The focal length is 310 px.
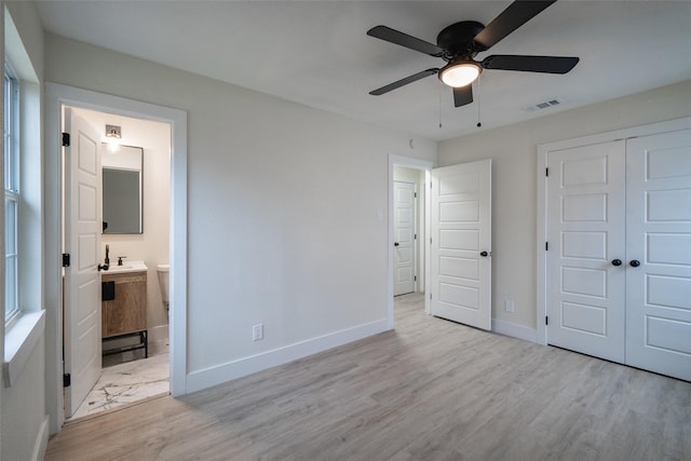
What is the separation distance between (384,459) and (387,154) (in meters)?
3.07

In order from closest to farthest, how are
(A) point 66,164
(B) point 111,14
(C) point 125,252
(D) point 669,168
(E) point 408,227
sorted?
(B) point 111,14 → (A) point 66,164 → (D) point 669,168 → (C) point 125,252 → (E) point 408,227

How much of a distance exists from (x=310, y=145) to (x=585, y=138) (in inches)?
110

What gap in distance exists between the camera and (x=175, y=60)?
2.27 meters

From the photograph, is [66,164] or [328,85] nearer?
[66,164]

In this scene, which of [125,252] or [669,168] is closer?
[669,168]

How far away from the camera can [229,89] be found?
8.59 ft

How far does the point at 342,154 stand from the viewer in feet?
11.1

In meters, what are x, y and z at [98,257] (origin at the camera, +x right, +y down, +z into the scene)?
(-2.13, 0.23, 2.63)

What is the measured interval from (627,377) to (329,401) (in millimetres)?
2616

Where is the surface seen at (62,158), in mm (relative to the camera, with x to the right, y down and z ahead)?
(-1866, -476, 2010)

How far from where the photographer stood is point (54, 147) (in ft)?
6.40

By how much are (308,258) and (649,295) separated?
10.4ft

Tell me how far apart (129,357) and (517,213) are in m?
4.49

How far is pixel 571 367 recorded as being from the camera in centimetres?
285

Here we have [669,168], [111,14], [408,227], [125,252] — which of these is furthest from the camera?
[408,227]

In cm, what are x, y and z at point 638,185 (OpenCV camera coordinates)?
(268, -41, 279)

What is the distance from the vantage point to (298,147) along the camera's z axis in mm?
3033

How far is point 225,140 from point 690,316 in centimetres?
420

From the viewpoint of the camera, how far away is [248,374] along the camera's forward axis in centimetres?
271

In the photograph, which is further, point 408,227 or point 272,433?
point 408,227

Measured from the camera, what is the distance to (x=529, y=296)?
11.6 ft

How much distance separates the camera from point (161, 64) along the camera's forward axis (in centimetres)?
231
